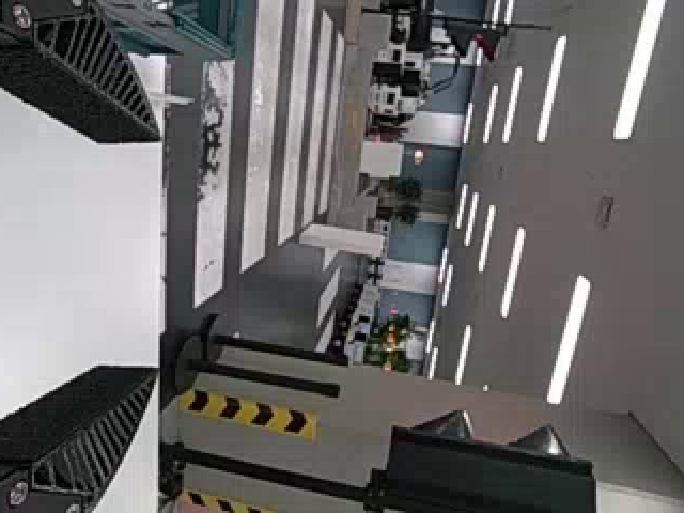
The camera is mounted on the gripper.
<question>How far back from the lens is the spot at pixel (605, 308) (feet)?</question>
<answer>11.7 ft.</answer>
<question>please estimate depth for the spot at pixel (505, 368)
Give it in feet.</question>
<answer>20.0 ft.</answer>
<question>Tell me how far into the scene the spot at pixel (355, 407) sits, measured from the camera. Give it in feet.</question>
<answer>9.0 ft.</answer>
